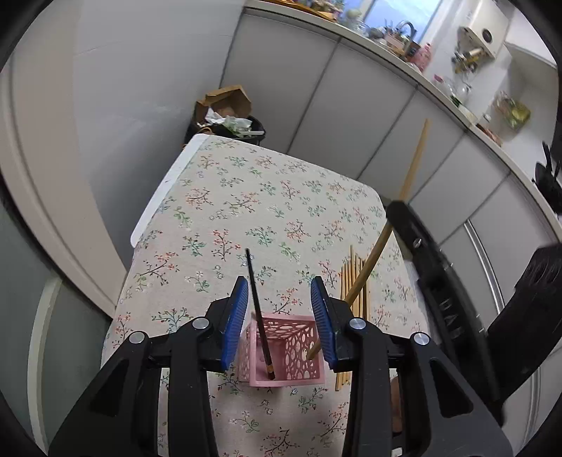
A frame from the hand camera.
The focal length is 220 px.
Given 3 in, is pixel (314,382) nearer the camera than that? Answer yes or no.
no
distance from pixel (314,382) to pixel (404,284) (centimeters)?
The segment joining pixel (314,382) and pixel (404,284) has a length of 37.5 cm.
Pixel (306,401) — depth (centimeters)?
Looking through the camera, pixel (306,401) is about 23.6 cm away.
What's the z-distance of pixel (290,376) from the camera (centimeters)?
Looking through the camera, pixel (290,376) is about 23.8 cm away.
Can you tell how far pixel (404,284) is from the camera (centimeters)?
Pixel (404,284) appears at a camera distance of 44.4 cm.
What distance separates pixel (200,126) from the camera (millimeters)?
From the viewpoint of this photo, pixel (200,126) is 633 mm away.
